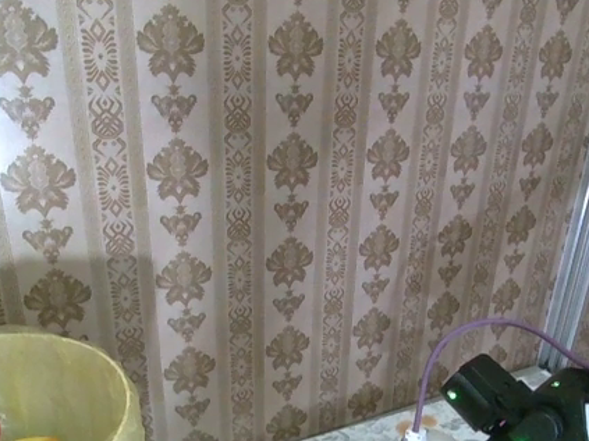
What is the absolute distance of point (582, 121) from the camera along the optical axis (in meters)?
0.87

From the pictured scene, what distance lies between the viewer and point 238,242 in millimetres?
686

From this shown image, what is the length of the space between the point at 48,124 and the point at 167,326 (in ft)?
0.90

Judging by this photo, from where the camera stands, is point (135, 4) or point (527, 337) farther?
point (527, 337)

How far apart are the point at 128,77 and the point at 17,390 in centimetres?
33.4

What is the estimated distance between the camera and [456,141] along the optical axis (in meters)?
0.78

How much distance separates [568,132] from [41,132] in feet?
2.51

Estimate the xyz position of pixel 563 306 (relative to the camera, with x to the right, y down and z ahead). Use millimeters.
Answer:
(511, 164, 991)

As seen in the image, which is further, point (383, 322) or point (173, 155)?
point (383, 322)

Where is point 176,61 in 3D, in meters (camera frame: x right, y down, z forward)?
(-0.123, -0.165, 0.587)

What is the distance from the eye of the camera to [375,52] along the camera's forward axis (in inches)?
26.69

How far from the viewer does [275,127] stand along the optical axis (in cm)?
65.6

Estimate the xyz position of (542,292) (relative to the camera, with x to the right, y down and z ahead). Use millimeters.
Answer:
(463, 135, 978)

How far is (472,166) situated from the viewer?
0.81 metres

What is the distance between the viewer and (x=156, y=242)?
0.64 metres

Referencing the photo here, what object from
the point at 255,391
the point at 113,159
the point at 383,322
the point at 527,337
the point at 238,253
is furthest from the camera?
the point at 527,337

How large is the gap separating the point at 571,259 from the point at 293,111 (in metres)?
0.62

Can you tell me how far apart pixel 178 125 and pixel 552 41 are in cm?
55.7

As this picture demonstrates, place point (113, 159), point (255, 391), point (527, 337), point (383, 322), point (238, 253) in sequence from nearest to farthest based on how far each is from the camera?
point (113, 159), point (238, 253), point (255, 391), point (383, 322), point (527, 337)

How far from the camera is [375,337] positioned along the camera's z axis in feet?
2.74

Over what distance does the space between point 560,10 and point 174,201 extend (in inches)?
23.90

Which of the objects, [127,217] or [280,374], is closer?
[127,217]

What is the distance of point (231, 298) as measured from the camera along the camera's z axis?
706 millimetres
